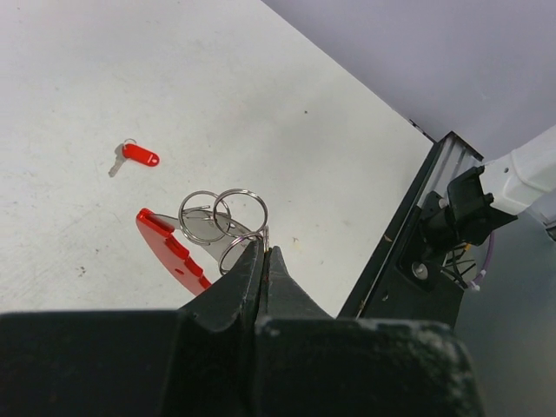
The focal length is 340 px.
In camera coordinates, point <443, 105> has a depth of 72.3 centimetres.
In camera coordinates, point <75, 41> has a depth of 50.1 centimetres.
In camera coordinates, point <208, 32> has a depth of 62.1 centimetres.
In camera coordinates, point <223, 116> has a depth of 53.9 centimetres.
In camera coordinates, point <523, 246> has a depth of 67.2 centimetres.
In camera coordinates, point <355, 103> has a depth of 68.3 centimetres.
